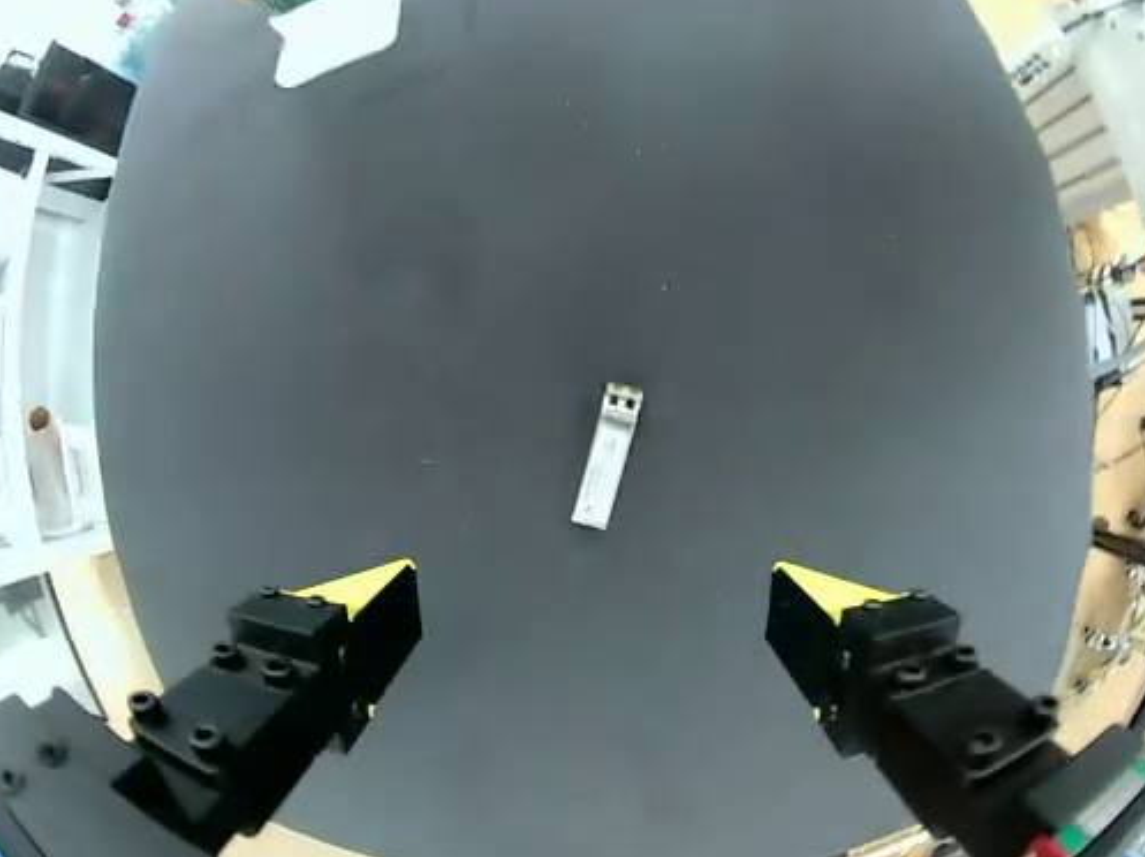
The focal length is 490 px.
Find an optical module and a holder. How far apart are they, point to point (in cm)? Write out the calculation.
Optical module: at (609, 454), depth ≈ 18.3 cm
Holder: at (344, 35), depth ≈ 20.4 cm
Offset in the image plane ≈ 28.5 cm
Depth offset = 20.4 - 18.3 = 2.1 cm
Straight-line distance = √(offset in the image plane² + depth offset²) = √(28.5² + 2.1²) = 28.6 cm
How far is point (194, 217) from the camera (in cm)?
21.3
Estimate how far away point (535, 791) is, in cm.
18.8
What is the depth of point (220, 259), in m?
0.210
